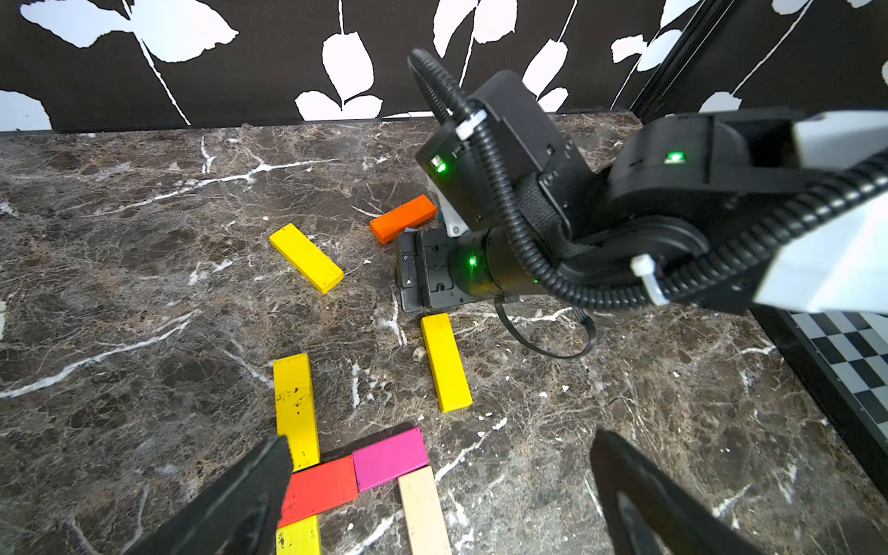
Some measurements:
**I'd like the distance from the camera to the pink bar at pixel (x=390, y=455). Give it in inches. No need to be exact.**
10in, roughly.

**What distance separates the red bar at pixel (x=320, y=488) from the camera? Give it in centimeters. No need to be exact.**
Roughly 24cm from the viewpoint.

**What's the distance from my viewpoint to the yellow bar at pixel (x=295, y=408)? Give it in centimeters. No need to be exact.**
27cm or so.

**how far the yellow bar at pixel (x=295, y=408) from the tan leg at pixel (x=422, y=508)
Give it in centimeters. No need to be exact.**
I get 13cm.

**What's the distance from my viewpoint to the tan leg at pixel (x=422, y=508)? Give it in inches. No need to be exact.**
The camera is 10in from the tan leg at pixel (x=422, y=508).

